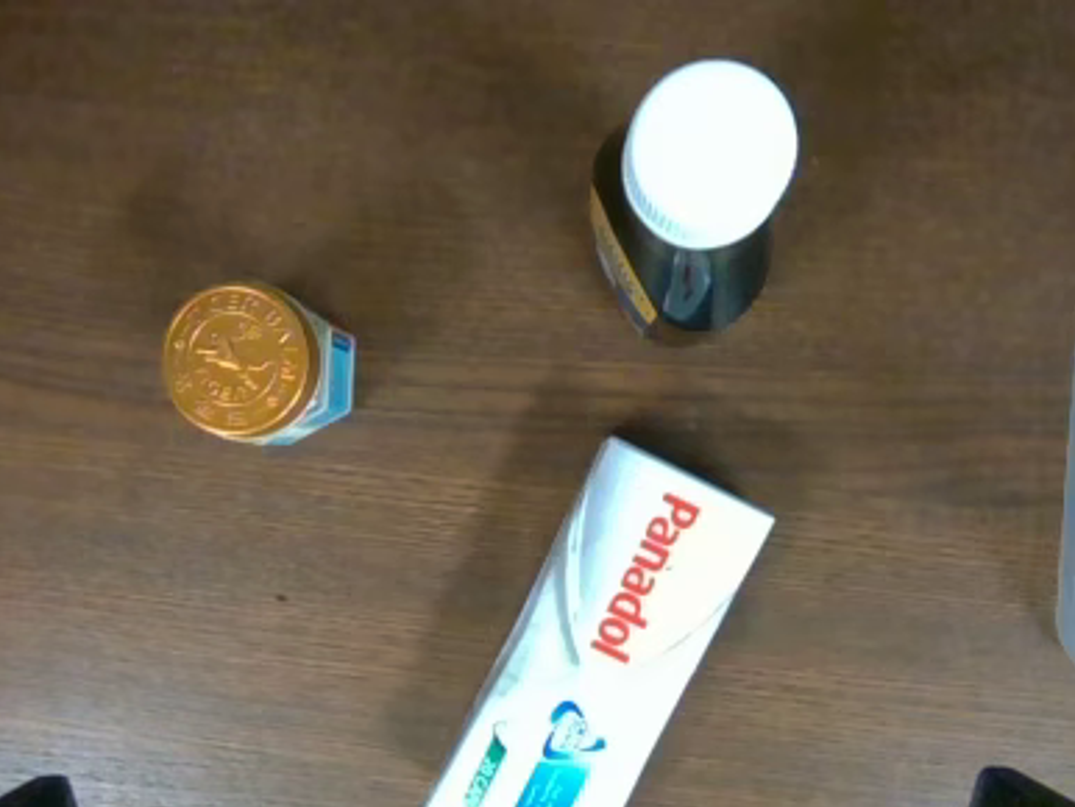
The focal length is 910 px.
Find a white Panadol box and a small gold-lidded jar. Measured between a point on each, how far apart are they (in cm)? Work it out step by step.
White Panadol box: at (608, 663), depth ≈ 24.7 cm
Small gold-lidded jar: at (249, 365), depth ≈ 22.7 cm
Difference across the image ≈ 12.1 cm
Depth difference = 24.7 − 22.7 = 2.0 cm
Total distance = √(difference across the image² + depth difference²) = √(12.1² + 2.0²) = 12.3 cm
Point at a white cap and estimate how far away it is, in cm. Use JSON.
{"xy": [694, 201], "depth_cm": 16.5}
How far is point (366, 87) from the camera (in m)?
0.272
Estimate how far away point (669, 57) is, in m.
0.266
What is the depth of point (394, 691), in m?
0.283
